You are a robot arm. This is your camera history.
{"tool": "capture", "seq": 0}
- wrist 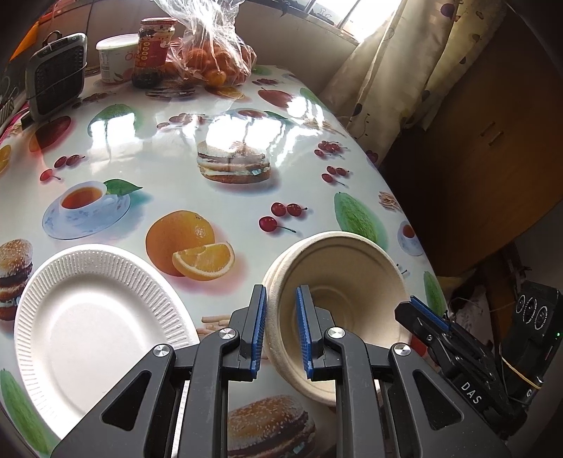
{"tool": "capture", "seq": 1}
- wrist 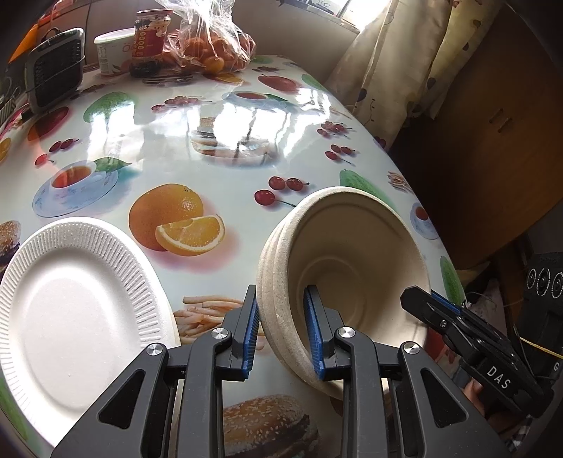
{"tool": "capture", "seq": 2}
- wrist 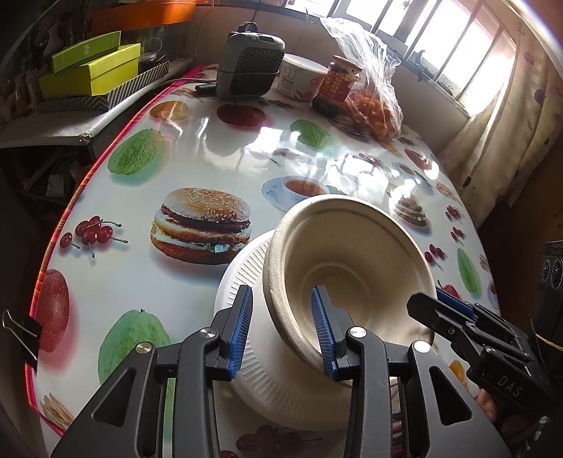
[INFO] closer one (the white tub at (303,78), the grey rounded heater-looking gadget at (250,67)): The grey rounded heater-looking gadget.
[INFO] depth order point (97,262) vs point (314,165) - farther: Point (314,165).
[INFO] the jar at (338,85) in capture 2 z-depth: 33.9 centimetres.
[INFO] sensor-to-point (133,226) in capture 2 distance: 16.8 centimetres.
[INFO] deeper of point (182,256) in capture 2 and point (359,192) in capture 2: Point (359,192) in capture 2.
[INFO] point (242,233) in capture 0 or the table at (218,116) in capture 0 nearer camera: Point (242,233) in capture 0.
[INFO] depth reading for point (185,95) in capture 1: 24.7 centimetres.
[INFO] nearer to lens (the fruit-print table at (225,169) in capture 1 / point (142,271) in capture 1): Point (142,271) in capture 1.
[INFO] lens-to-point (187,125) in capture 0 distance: 25.0 centimetres.
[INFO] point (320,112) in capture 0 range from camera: 41.2 centimetres.
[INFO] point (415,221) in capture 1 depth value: 27.6 centimetres.
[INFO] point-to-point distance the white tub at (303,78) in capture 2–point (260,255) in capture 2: 39.7 centimetres.
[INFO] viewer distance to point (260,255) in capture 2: 17.2 centimetres.
